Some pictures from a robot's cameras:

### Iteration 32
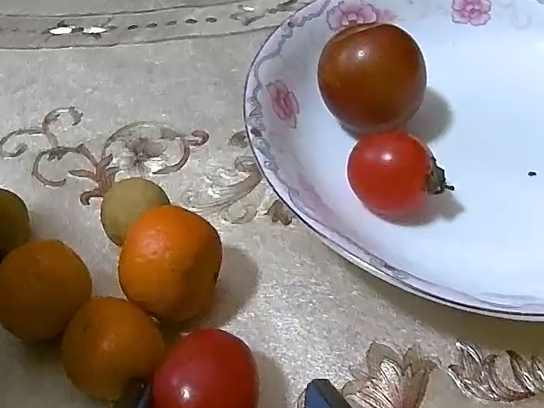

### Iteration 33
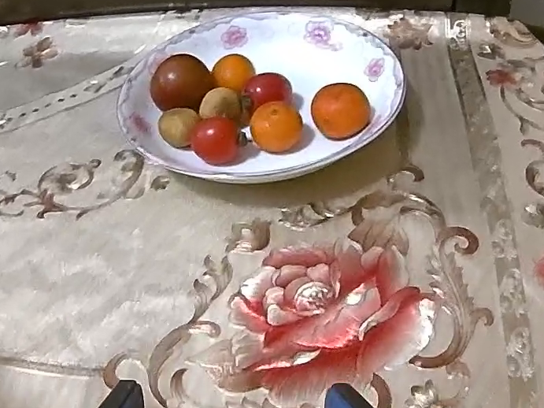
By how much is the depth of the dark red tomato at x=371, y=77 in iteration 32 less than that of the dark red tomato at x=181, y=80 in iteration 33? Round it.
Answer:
15 centimetres
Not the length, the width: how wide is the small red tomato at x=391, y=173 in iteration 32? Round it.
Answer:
~3 centimetres
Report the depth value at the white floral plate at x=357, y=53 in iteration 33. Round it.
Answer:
~37 centimetres
